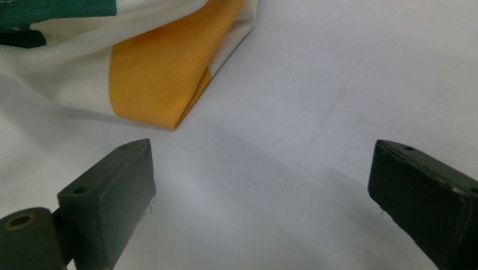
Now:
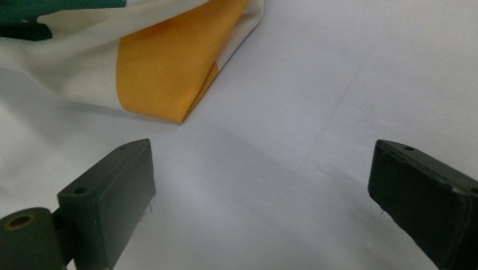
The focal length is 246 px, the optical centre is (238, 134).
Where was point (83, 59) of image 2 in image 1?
[76, 65]
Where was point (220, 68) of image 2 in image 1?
[212, 74]
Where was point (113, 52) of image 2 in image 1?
[105, 59]
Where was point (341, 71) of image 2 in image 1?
[332, 77]
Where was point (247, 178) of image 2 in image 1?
[239, 184]
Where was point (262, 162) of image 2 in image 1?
[254, 168]
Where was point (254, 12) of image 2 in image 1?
[246, 19]
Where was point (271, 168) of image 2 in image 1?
[263, 174]
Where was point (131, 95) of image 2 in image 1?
[123, 101]
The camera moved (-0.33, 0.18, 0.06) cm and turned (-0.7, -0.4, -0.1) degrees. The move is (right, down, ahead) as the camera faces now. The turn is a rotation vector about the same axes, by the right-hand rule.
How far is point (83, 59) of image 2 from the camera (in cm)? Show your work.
In image 1: (76, 65)
Lens distortion: small
Corrected for the turn = (76, 65) rotated by (0.7, 0.4, 0.1) degrees = (78, 62)
Disparity in x = 78 - 83 = -5 px, too small to triangulate
Estimated depth: about 13.6 cm
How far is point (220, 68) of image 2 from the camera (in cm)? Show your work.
In image 1: (212, 74)
Lens distortion: small
Corrected for the turn = (212, 74) rotated by (0.7, 0.4, 0.1) degrees = (214, 71)
Disparity in x = 214 - 220 = -6 px, too small to triangulate
Estimated depth: about 15.4 cm
